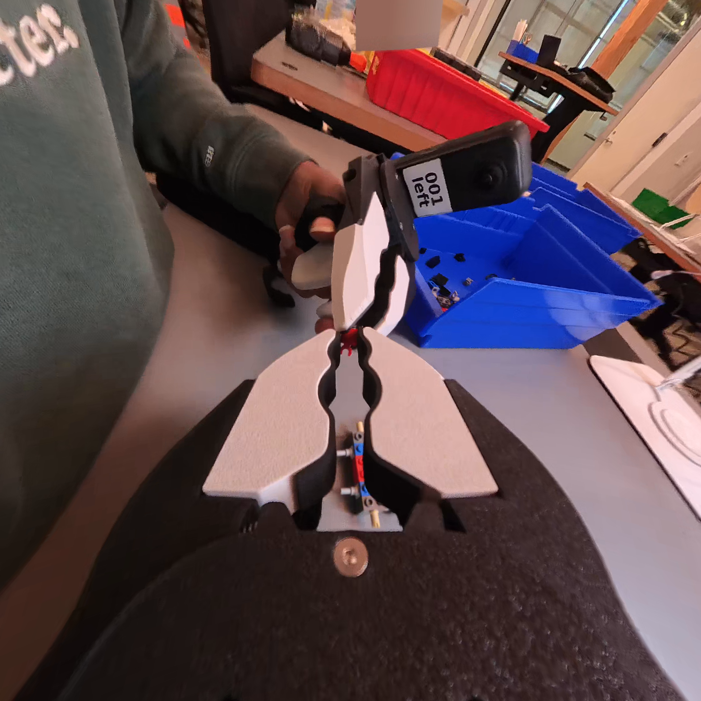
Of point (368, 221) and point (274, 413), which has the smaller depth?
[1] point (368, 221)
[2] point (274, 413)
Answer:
2
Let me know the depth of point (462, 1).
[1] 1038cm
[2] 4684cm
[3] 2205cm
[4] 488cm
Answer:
4
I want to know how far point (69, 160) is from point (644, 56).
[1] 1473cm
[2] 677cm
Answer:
2
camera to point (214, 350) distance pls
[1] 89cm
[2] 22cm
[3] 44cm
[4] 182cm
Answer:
2
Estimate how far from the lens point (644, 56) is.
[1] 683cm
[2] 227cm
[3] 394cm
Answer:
3
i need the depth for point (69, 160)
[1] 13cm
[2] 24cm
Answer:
1
